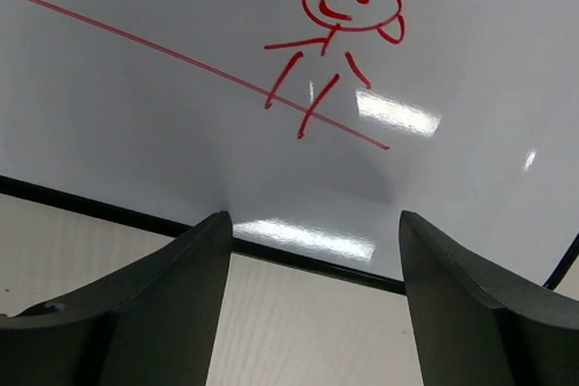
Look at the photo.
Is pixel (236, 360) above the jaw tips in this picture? no
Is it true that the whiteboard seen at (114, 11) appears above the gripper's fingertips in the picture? yes
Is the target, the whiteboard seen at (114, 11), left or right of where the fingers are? left
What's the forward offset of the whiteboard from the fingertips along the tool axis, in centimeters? 3.5
